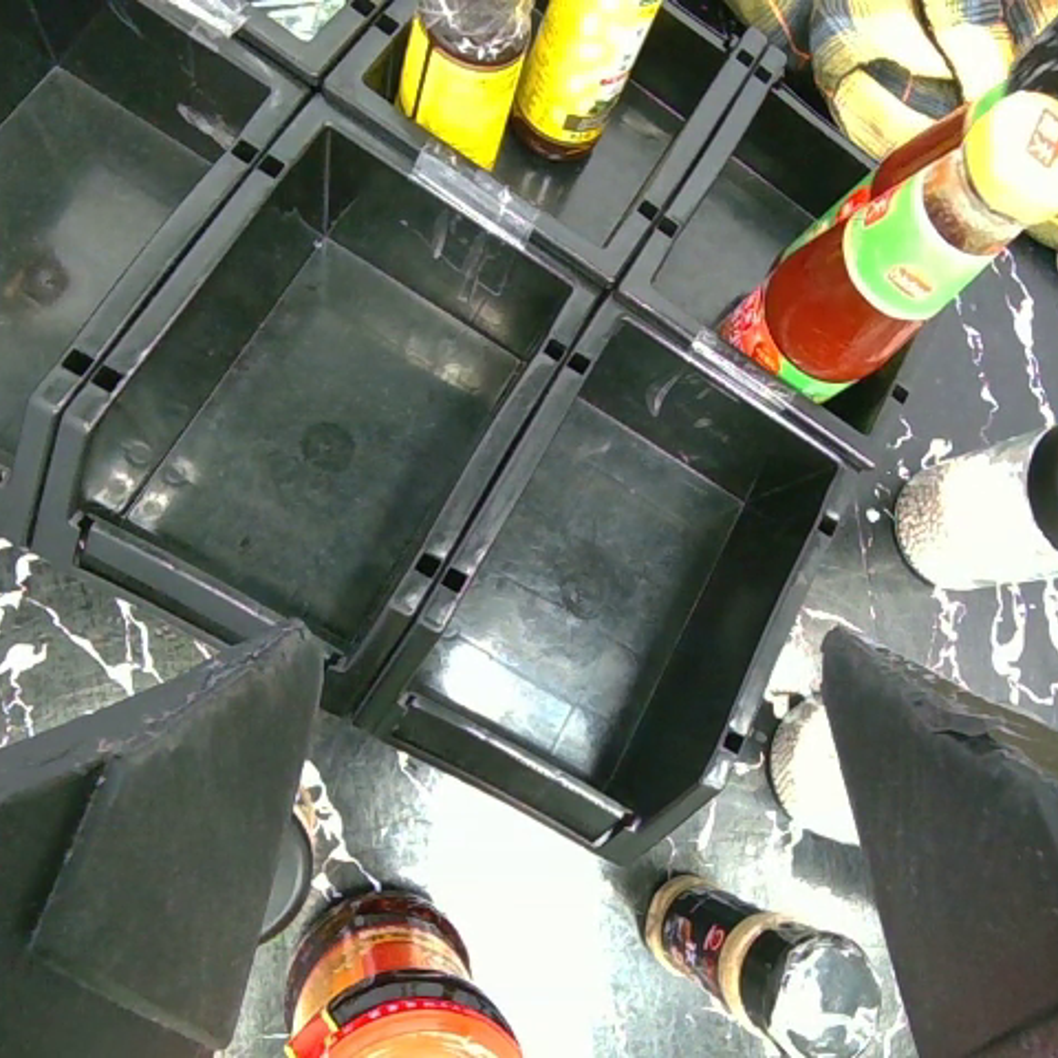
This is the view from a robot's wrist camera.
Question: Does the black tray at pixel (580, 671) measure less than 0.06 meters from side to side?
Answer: no

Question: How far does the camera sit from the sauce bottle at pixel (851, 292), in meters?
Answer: 0.280 meters

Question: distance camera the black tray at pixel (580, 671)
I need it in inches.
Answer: 14.4 inches

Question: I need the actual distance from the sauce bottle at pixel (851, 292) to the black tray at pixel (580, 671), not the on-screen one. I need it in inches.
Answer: 7.3 inches

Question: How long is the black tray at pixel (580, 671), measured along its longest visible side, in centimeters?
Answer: 17.4 centimeters

